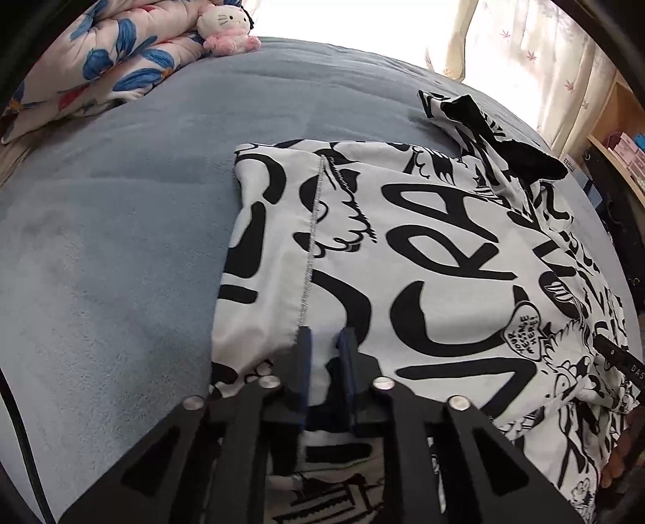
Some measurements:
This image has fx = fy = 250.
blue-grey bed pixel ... <120, 241>
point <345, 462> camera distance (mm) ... 78
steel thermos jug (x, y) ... No steel thermos jug visible
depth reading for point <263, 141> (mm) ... 225
